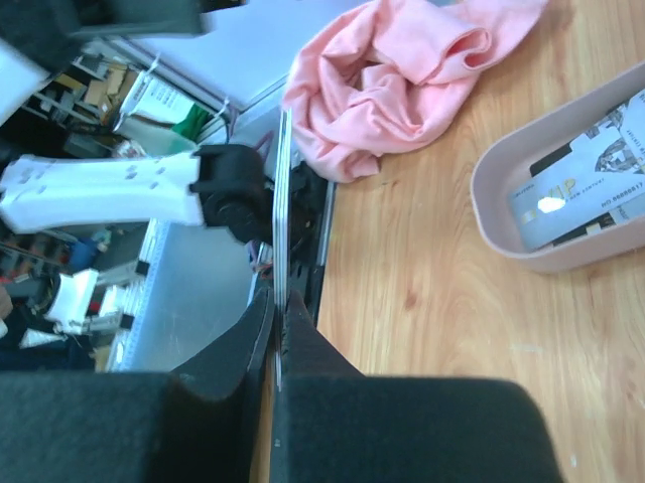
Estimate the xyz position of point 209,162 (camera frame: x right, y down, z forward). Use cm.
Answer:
(-11.5, -8.0, 43.2)

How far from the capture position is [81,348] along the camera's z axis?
42.48 inches

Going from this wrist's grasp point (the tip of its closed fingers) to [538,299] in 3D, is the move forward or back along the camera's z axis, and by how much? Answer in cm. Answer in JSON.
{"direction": "forward", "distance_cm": 16.3}

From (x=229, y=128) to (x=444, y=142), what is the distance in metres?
0.488

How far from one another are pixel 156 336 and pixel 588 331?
637 mm

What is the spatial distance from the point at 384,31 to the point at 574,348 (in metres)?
0.381

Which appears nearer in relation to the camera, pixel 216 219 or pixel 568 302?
pixel 568 302

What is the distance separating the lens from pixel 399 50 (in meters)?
0.467

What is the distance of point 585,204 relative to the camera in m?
0.295

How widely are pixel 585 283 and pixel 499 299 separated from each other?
0.190 feet

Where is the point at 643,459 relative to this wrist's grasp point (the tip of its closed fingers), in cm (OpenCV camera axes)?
(18.7, 9.9, 9.5)

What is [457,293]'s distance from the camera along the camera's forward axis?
358 millimetres

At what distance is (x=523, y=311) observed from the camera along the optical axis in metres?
0.316

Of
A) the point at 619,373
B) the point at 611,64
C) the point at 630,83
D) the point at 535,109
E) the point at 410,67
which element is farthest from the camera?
the point at 410,67

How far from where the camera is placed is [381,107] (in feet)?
1.384

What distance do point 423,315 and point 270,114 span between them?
467mm

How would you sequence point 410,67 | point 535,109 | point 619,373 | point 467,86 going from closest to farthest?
point 619,373 → point 535,109 → point 467,86 → point 410,67

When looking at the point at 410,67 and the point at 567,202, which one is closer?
the point at 567,202

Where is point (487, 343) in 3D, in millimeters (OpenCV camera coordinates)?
(121, 75, 326)

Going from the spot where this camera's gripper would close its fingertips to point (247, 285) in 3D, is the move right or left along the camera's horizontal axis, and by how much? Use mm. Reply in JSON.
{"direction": "left", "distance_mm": 87}

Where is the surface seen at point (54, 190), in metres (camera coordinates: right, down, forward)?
(-0.256, -0.049, 0.398)

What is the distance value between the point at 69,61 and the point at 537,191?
1.139ft

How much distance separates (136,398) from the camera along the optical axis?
1.25 inches

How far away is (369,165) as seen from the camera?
1.553ft

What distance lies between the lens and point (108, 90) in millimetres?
3774

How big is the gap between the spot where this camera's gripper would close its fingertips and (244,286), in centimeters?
44.6

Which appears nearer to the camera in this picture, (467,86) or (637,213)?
(637,213)
